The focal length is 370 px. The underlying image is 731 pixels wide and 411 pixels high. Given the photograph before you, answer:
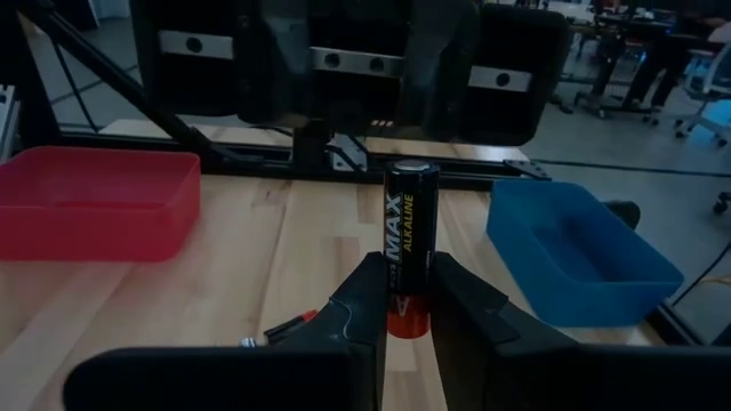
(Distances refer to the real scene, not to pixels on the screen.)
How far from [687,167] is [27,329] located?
3931mm

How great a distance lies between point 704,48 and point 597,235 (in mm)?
4576

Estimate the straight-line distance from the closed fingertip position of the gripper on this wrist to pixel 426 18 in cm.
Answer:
10.3

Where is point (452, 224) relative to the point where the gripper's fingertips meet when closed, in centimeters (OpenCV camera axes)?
(9.9, 0.4, 37.8)

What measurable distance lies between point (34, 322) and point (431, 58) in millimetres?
367

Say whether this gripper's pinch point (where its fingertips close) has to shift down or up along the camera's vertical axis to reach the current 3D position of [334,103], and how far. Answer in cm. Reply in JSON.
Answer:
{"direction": "up", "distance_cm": 6.7}

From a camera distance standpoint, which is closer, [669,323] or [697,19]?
[669,323]

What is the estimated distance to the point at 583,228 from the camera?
1.519ft

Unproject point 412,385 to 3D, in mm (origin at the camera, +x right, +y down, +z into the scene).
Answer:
(34, 140, 289)

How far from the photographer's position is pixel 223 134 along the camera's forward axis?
63.0cm

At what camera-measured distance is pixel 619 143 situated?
130.32 inches

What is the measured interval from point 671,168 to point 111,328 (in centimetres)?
371.8

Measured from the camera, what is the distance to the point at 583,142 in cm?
322.1

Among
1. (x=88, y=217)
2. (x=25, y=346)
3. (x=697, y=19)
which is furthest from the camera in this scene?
(x=697, y=19)

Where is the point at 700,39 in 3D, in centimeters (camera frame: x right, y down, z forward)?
(316.2, -160.4, 350.6)

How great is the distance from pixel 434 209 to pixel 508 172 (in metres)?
0.562

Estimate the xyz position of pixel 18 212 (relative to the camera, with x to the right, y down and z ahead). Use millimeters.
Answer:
(-307, 5, 321)

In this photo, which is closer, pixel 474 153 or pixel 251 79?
pixel 251 79

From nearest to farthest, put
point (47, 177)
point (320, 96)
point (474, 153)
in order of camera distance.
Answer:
1. point (320, 96)
2. point (47, 177)
3. point (474, 153)

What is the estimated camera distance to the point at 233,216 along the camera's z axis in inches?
17.75

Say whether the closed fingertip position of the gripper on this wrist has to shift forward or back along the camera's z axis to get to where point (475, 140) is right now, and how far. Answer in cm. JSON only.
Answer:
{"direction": "forward", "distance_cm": 7.6}

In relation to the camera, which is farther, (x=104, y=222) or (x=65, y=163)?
(x=65, y=163)

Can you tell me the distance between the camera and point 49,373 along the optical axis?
0.266 meters

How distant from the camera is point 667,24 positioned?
11.464 feet

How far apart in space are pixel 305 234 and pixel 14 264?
0.278m

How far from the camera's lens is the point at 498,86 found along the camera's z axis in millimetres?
173

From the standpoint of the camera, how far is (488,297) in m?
0.076
